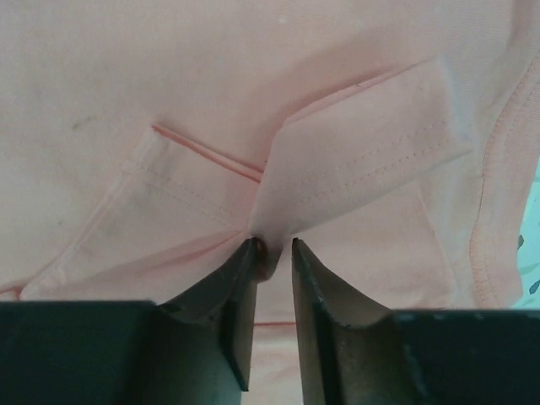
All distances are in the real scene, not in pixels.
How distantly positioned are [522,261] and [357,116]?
15.5 centimetres

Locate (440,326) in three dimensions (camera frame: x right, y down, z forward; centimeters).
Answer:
(1.6, 1.2, 3.3)

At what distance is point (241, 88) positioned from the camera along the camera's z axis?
13.9cm

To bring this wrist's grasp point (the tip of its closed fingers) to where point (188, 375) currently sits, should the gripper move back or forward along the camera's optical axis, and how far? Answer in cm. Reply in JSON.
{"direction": "back", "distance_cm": 9.4}

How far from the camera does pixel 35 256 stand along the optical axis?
0.147 metres

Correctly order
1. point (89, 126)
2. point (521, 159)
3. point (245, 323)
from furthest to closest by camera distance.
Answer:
point (521, 159) > point (89, 126) > point (245, 323)

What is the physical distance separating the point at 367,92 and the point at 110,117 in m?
0.106

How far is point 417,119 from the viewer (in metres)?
0.139

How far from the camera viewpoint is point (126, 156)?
0.460ft

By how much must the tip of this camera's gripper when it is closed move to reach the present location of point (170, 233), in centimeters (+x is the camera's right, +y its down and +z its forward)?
(-4.9, -0.6, 0.6)

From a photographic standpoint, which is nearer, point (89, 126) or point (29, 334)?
point (29, 334)

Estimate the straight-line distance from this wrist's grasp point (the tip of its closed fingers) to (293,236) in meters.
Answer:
0.015

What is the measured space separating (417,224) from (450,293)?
58 millimetres

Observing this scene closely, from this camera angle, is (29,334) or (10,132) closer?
(29,334)

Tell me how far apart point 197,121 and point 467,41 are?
12.7cm

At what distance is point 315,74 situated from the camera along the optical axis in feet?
0.469

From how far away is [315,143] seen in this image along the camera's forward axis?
0.139m

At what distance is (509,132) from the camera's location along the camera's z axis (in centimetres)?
17.1

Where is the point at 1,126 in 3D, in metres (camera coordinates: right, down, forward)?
(-0.107, -0.032, 0.128)

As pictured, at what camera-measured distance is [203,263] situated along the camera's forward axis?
6.44 inches

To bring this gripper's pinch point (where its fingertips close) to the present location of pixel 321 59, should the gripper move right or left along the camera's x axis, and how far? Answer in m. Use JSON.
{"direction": "right", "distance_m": 0.020}

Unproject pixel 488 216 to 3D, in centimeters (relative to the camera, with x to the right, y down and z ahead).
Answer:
(12.0, 0.5, 18.7)

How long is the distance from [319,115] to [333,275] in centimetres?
7.0

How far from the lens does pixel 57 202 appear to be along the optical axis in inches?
5.56

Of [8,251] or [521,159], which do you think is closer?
[8,251]

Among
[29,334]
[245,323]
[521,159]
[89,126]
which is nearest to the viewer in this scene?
[29,334]

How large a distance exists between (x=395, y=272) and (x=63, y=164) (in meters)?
0.174
